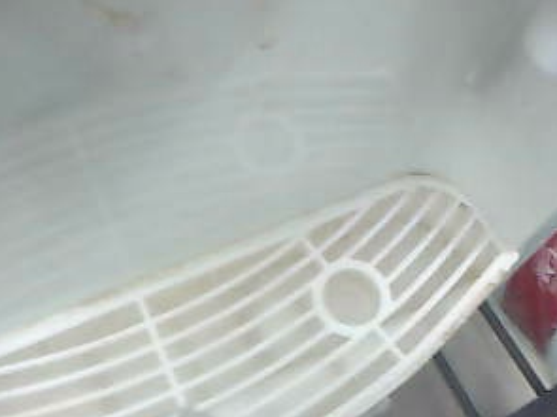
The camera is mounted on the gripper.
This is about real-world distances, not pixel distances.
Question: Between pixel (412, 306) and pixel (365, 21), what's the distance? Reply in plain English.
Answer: Straight-line distance, pixel (412, 306) to pixel (365, 21): 119 mm.

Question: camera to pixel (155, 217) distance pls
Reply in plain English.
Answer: Relative to the camera, pixel (155, 217) sits at a depth of 227 mm.

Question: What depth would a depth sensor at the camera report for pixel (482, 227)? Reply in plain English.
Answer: Pixel (482, 227) lies at roughly 291 mm from the camera.

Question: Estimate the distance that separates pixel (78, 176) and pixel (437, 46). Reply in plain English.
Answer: The estimated distance from pixel (437, 46) to pixel (78, 176) is 92 mm.

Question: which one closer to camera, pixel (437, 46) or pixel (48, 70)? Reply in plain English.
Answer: Of pixel (48, 70) and pixel (437, 46), the one nearer the lens is pixel (48, 70).

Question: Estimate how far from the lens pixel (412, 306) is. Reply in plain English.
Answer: The estimated depth of pixel (412, 306) from the camera is 276 mm.

